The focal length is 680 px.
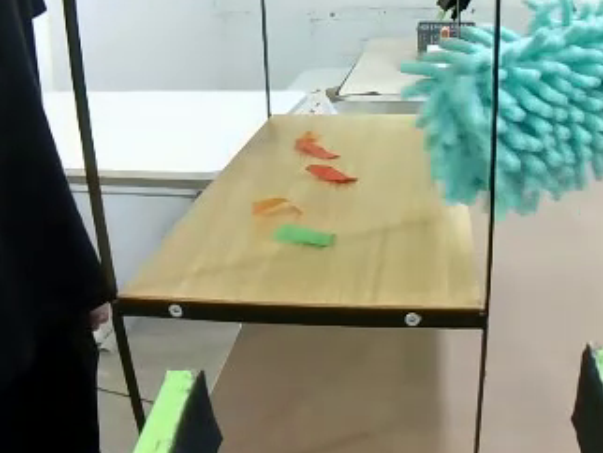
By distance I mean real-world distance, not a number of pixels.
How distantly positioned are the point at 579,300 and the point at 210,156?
70.3cm

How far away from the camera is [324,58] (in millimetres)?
3493

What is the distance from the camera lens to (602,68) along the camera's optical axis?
1.076 feet

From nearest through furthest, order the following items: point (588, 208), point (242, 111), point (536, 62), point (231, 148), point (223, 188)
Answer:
point (536, 62)
point (223, 188)
point (588, 208)
point (231, 148)
point (242, 111)

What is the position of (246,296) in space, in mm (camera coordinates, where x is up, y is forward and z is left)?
(-37, 357, 29)

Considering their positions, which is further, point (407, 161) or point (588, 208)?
point (588, 208)

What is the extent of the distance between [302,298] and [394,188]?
0.17 meters

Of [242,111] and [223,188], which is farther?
[242,111]

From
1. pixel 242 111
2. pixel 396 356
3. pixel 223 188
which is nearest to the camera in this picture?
pixel 223 188

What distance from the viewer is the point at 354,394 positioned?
21.01 inches

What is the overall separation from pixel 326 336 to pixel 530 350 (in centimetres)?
18.3

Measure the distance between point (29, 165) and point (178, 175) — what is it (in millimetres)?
467

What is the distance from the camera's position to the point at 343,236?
42.2 cm

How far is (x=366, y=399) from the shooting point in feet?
1.72

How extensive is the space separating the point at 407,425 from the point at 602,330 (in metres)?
0.23

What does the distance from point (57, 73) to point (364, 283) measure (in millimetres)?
1775

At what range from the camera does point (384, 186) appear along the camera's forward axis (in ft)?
1.63

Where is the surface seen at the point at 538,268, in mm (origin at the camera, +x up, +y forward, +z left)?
(-48, 704, -256)

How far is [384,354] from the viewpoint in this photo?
22.78 inches

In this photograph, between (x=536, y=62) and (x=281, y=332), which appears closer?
(x=536, y=62)

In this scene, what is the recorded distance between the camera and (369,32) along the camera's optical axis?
11.207 feet

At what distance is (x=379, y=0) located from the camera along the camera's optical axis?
3.36 m

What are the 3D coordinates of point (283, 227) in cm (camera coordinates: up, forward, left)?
(-0.1, 43.9, 1.2)
